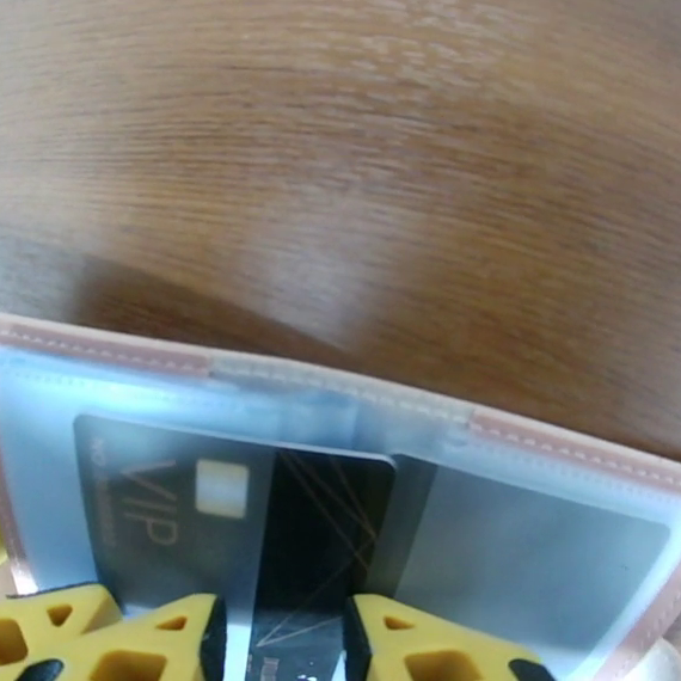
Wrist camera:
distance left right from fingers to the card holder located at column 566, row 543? 0.04 m right
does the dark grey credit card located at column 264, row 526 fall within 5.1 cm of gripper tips yes
